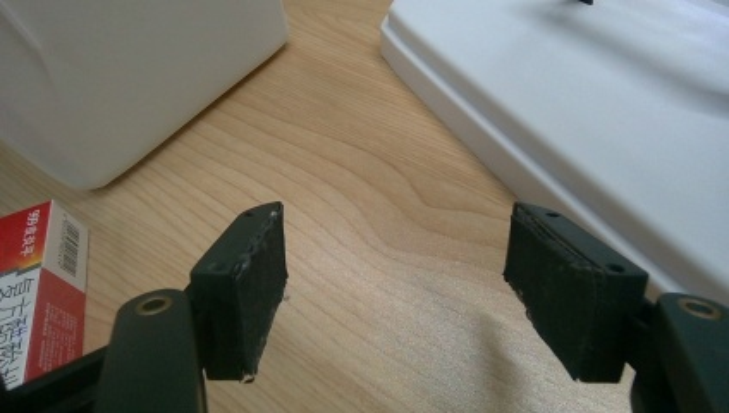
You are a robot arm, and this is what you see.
For the red box located at (38, 284) versus the spot at pixel (35, 186), the deeper object is the spot at pixel (35, 186).
The photo places the spot at pixel (57, 296) at a depth of 133mm.
In terms of distance to the camera, between the spot at pixel (312, 24) and the spot at pixel (64, 205) the larger belongs to the spot at pixel (312, 24).
The spot at pixel (57, 123) lies at a distance from the red box located at (38, 284) of about 67mm.
The spot at pixel (57, 123) is at a depth of 151mm.
The real-world distance between the spot at pixel (35, 186) and the spot at pixel (57, 296) is approximately 96mm.
The distance between the lens and the spot at pixel (561, 338) is 77mm.
